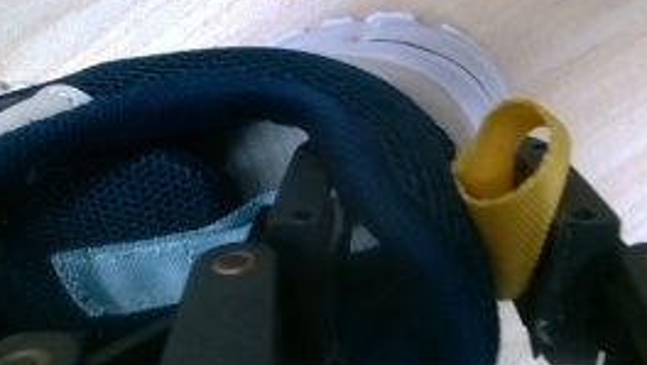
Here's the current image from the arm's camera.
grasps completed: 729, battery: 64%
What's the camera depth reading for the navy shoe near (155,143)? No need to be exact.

100 mm

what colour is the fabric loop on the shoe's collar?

the loop is yellow.

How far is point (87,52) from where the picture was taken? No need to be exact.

165 mm

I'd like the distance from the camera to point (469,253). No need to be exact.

81 mm

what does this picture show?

it's a close-up of a black gripper at the opening of a dark blue shoe on a pale surface.

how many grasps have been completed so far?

729 grasps

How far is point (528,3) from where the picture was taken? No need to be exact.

162 mm

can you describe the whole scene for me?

a dark navy shoe with a pale sole sits on a light, wood-grained surface. black gripper fingers are around its padded collar, one inside the shoe and one outside by a yellow fabric loop. there's also a light blue fabric strip inside the shoe.

